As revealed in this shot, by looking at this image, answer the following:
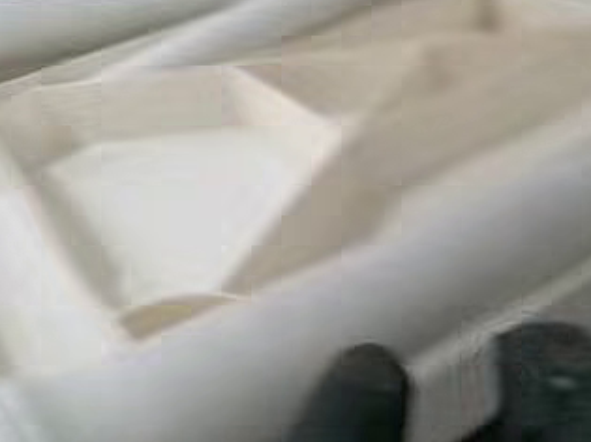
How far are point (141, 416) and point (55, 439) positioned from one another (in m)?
0.012

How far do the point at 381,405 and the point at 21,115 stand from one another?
0.962ft

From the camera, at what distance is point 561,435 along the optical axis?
0.217 feet

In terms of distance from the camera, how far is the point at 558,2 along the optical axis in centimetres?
33.7

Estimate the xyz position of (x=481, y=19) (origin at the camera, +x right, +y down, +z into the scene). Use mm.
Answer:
(91, -98, 367)

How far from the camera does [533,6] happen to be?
349mm

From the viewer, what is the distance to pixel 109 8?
375mm

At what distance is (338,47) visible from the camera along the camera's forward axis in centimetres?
34.5

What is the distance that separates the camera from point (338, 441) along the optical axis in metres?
0.074

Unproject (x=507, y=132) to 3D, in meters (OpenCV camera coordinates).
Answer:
(0.075, -0.032, 0.264)

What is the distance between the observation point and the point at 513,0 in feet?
1.186

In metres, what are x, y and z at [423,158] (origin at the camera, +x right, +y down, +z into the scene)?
(0.042, -0.020, 0.246)

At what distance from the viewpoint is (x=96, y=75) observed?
349mm

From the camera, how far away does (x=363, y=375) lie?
0.085 meters

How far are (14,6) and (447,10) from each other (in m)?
0.196
